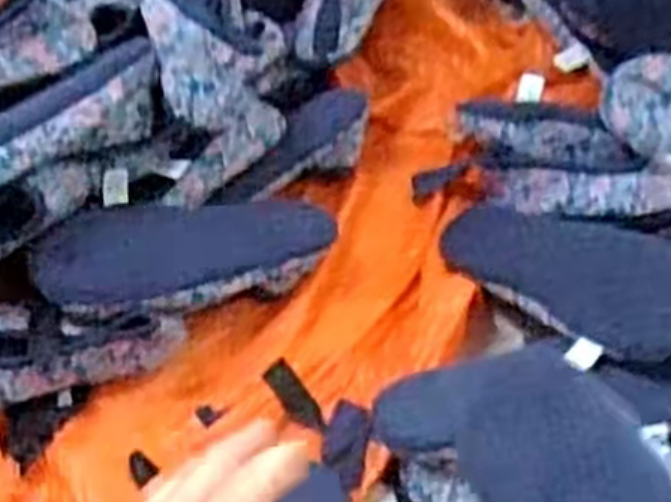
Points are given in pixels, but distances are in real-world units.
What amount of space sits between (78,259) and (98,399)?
121 mm

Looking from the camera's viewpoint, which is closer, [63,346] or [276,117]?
[63,346]

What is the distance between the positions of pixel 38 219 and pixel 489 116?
418mm

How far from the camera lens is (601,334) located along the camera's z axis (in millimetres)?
868

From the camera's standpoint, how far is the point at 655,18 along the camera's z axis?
1095 mm

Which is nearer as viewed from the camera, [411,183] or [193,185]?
[193,185]

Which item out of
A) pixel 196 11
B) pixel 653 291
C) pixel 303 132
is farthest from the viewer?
pixel 303 132

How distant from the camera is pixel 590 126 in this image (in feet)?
3.339

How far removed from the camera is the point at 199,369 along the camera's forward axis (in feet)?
3.217

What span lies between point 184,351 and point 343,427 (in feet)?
0.528

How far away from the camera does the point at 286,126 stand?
1.078 m

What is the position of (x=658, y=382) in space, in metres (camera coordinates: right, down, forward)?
(0.231, 0.095, 0.847)

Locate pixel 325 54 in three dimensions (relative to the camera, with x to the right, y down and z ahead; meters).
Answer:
(-0.010, -0.185, 1.105)

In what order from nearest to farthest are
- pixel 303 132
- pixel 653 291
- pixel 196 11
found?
pixel 653 291
pixel 196 11
pixel 303 132

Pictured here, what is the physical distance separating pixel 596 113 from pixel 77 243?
17.99 inches

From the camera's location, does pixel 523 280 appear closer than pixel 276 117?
Yes

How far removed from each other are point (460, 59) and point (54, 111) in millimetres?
442

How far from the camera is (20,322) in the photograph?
92.4cm

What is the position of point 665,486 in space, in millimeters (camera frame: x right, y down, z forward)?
(112, 80, 401)

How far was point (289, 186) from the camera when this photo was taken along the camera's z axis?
1082 mm

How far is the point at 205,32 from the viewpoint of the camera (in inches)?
37.18

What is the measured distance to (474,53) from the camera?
116.9cm
